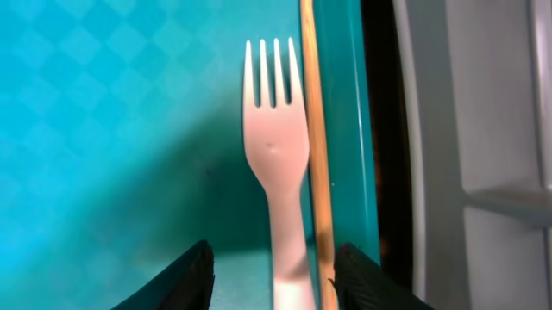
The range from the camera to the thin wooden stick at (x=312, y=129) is 114 millimeters.
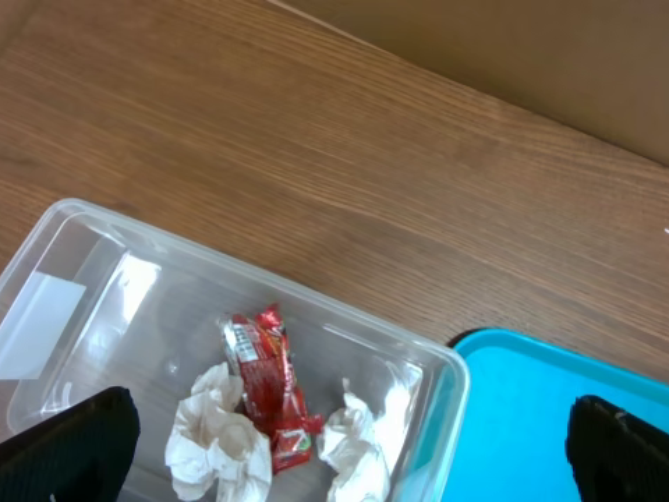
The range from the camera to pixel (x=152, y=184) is 445 millimeters.
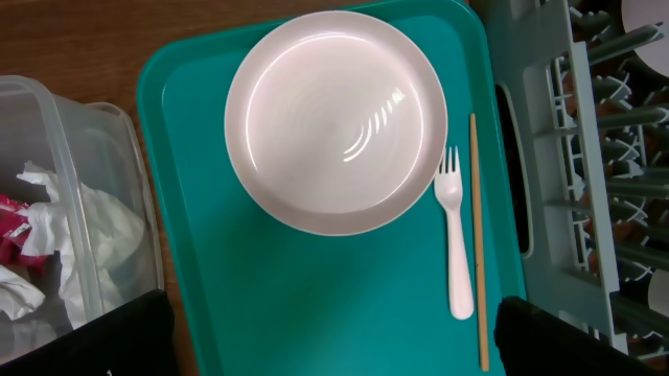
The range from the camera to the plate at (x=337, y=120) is 297 millimeters.
